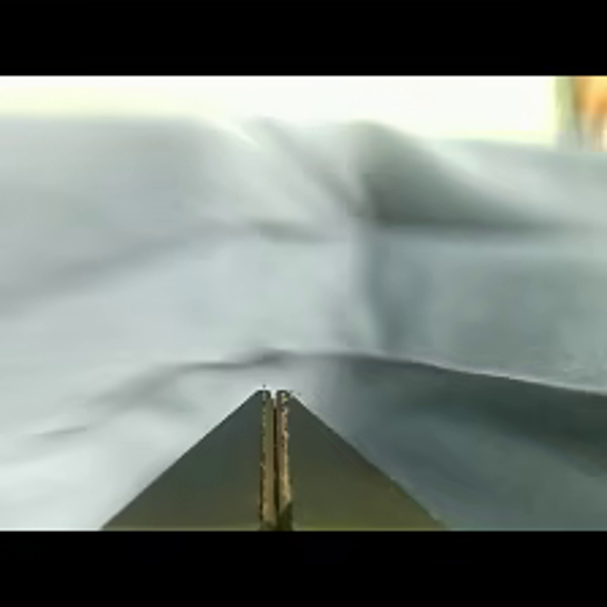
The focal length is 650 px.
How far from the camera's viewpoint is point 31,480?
0.202 metres

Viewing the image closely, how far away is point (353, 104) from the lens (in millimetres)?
243

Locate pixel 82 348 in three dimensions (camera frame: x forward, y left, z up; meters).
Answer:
(0.199, 0.061, -0.010)

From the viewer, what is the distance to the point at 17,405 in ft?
0.622

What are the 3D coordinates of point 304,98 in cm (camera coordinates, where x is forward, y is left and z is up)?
(22.5, -0.8, 7.5)

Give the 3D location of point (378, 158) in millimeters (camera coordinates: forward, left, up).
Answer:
(266, -39, 64)

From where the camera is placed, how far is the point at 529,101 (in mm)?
336

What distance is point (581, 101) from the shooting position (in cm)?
37.1

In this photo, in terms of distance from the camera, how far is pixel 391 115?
261mm

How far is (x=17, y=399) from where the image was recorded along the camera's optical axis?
7.44 inches

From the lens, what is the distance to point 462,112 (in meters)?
0.296

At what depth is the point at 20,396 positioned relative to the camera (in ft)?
0.622
